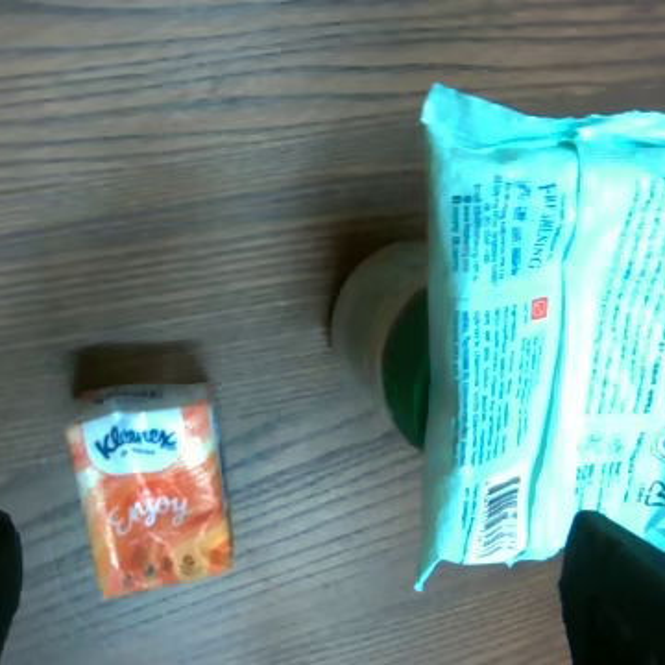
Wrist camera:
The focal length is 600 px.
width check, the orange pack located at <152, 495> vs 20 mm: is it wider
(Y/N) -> Y
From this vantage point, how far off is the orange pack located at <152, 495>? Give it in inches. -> 8.6 in
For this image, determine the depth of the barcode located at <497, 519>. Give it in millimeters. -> 148 mm
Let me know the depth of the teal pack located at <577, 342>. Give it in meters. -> 0.138 m
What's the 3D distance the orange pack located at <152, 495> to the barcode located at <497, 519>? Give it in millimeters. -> 125 mm
